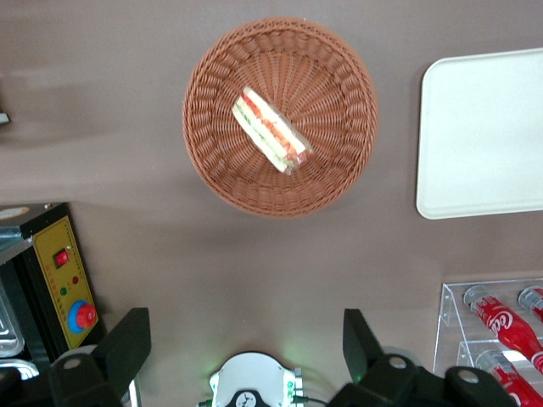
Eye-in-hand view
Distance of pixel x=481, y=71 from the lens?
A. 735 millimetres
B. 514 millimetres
B
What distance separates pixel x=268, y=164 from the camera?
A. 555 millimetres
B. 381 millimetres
A
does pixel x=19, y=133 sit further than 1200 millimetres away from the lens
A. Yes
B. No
B
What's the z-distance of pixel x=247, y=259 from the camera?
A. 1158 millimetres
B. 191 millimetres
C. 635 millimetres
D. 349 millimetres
C
